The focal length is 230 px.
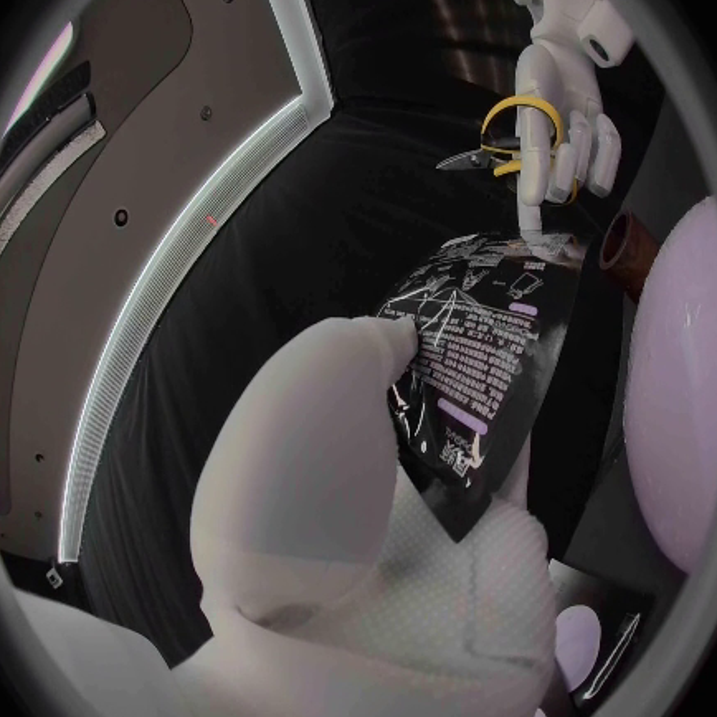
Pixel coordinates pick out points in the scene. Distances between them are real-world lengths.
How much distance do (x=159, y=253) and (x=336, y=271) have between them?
3.086 feet

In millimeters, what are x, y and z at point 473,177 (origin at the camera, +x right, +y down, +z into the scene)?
(480, -596, 741)

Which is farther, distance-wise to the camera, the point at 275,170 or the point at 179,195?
the point at 275,170

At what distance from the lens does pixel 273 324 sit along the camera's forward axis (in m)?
0.76

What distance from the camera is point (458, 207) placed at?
0.73m

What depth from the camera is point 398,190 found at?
81.5cm

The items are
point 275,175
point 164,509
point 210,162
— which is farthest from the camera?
point 275,175

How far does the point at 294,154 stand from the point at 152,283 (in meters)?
0.98

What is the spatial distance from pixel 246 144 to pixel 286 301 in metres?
0.83

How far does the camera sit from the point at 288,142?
1050 millimetres

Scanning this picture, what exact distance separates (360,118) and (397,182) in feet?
1.97

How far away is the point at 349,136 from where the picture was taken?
3.311 feet

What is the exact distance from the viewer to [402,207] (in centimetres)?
78.7

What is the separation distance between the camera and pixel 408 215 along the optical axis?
2.520 feet

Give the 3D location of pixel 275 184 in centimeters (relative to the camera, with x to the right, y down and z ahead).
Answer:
(-44.9, -76.1, 102.2)

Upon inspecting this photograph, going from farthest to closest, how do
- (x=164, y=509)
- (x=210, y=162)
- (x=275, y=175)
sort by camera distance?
(x=275, y=175) → (x=210, y=162) → (x=164, y=509)

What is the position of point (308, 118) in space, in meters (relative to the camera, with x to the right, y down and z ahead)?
(-0.297, -1.175, 1.038)

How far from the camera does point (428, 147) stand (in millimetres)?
842

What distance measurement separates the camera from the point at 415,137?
2.900 feet

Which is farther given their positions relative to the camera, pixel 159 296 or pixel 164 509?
pixel 159 296

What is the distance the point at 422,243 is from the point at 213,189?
1.06 meters

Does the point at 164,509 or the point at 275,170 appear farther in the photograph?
the point at 275,170

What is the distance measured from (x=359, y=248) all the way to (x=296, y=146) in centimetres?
87.0
